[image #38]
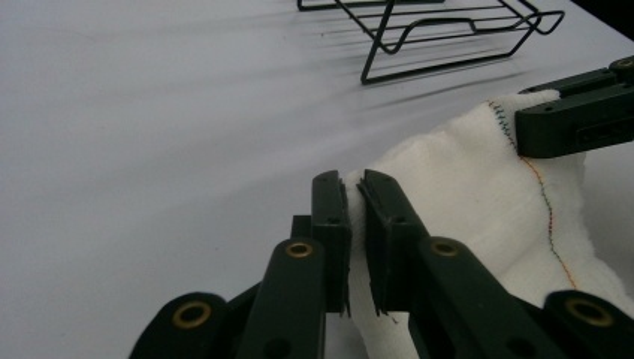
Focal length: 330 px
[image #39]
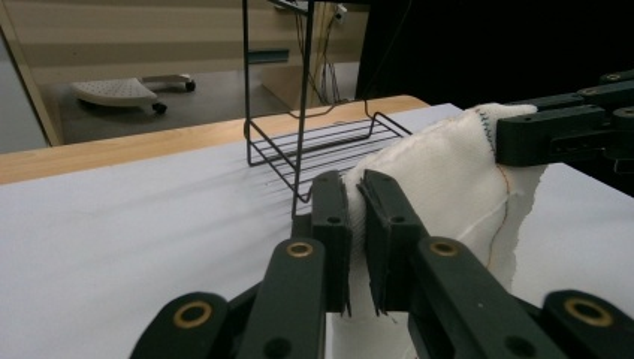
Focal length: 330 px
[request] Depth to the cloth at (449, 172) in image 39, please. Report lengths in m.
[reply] 0.128
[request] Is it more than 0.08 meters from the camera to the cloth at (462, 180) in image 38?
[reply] yes
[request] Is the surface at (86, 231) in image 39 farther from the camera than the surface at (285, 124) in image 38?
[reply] yes
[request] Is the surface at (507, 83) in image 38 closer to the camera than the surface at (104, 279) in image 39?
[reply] no
